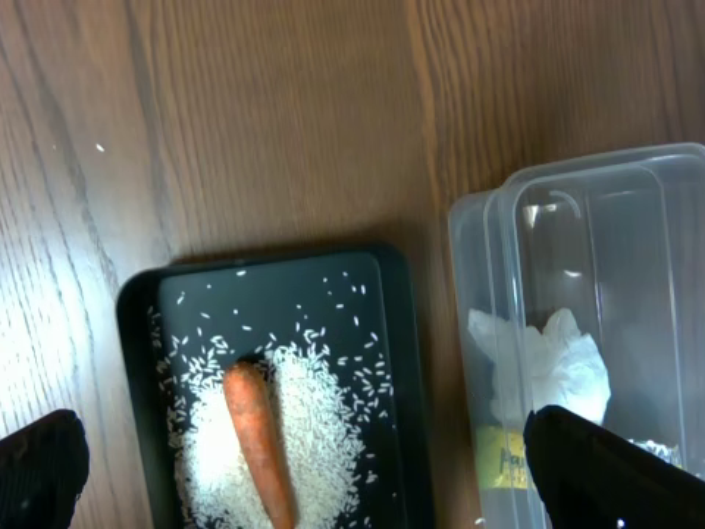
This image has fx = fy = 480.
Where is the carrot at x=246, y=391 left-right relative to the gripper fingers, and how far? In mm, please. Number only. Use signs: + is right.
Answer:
-37
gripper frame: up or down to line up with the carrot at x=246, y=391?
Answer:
down
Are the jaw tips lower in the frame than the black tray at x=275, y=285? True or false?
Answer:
true
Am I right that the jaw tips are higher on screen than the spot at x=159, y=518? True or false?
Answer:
true
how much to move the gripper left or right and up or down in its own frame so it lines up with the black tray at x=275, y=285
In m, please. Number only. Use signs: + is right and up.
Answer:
-0.019, -0.090
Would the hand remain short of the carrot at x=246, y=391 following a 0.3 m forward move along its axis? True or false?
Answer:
false
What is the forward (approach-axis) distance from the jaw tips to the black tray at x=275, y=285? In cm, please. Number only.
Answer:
22.7
